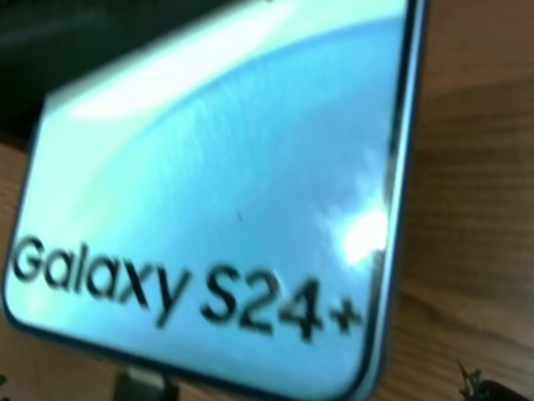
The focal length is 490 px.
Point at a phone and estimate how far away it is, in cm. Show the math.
Pixel: (202, 258)
Edge pixels: (190, 378), (228, 7)
Size in pixels = sqrt((228 - 190)^2 + (378 - 7)^2) = 373 px
Real size ≈ 6.2 cm
Depth = focal length * real size / size in pixels = 490 * 6.2 / 373 = 8.1 cm
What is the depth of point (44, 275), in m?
0.091
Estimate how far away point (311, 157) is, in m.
0.073
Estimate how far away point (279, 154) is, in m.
0.076
